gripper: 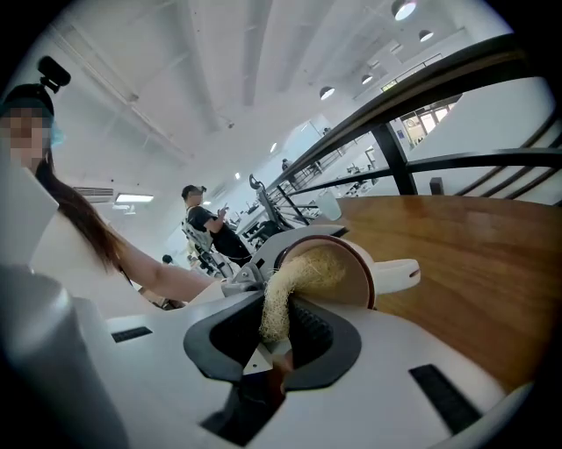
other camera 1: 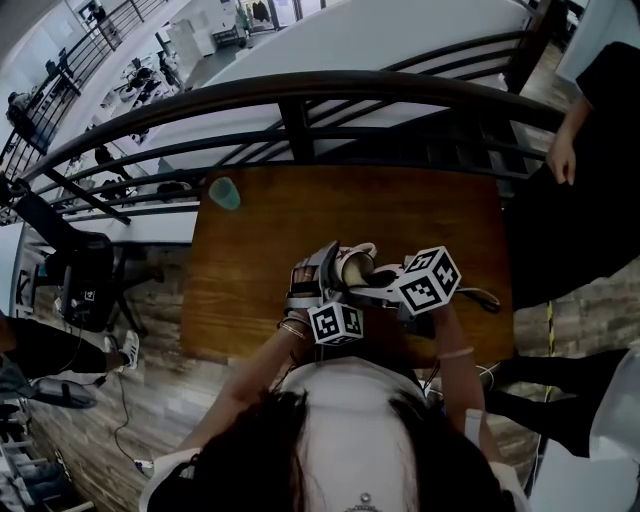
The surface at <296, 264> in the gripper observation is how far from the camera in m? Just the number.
0.098

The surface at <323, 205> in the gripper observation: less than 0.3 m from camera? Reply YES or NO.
NO

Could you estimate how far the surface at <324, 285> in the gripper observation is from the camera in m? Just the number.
0.096

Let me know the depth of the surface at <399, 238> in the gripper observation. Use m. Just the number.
0.247

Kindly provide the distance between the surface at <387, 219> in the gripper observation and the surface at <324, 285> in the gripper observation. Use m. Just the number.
0.355

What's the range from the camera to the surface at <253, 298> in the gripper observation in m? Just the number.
0.086

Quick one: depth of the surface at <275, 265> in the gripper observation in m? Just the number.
0.133

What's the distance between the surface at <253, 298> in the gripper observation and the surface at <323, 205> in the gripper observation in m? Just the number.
0.482

